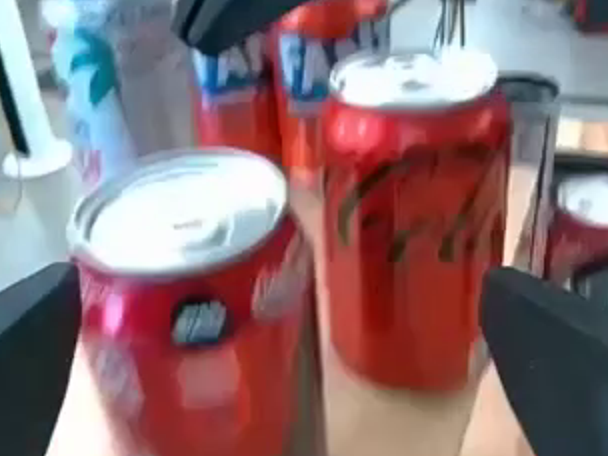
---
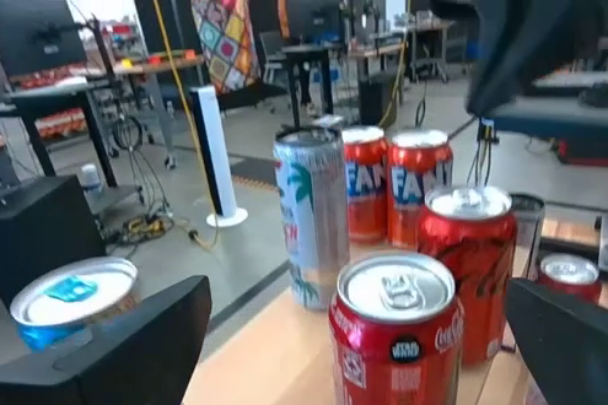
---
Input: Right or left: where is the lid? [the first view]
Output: Left.
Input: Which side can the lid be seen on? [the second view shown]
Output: Right.
